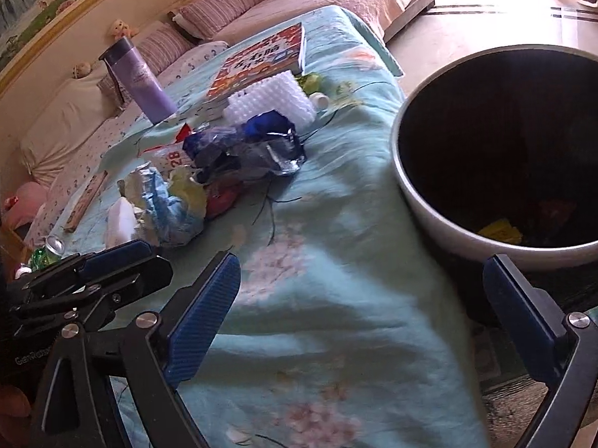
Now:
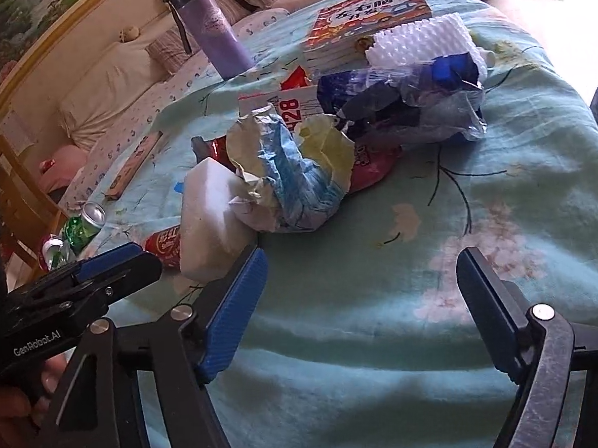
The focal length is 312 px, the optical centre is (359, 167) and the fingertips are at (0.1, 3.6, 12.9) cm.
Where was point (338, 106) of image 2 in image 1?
[194, 158]
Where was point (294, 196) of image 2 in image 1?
[165, 221]
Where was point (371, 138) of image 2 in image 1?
[217, 179]
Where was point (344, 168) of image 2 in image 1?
[198, 201]
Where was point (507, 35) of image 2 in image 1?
[354, 74]
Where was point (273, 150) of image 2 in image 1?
[151, 192]
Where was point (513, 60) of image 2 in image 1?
[343, 100]
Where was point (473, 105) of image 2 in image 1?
[278, 150]
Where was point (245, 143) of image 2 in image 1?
[135, 188]
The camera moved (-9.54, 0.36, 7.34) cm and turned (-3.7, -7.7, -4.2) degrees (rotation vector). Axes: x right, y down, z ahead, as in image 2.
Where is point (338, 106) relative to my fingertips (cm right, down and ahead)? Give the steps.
In image 1: (194, 158)
Lens distortion: too large to triangulate
Depth by eye ≈ 18.5 cm
Right of the camera = (x − centre x) × depth / focal length = (338 − 359) × 18.5 / 312 = -1.2 cm
Down from the camera = (y − centre y) × depth / focal length = (106 − 167) × 18.5 / 312 = -3.6 cm
Offset = (right, down, depth) − fingertips = (-1.2, -3.6, 18.5) − (0.1, 3.6, 12.9) = (-1.3, -7.2, 5.6) cm
Is that point where the fingertips would close? no
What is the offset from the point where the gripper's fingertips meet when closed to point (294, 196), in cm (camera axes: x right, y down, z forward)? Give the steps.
In image 1: (165, 221)
Lens distortion: too large to triangulate
Depth by eye ≈ 16.3 cm
Right of the camera = (x − centre x) × depth / focal length = (294 − 359) × 16.3 / 312 = -3.4 cm
Down from the camera = (y − centre y) × depth / focal length = (196 − 167) × 16.3 / 312 = 1.5 cm
Offset = (right, down, depth) − fingertips = (-3.4, 1.5, 16.3) − (0.1, 3.6, 12.9) = (-3.5, -2.1, 3.4) cm
Is that point where the fingertips would close? no
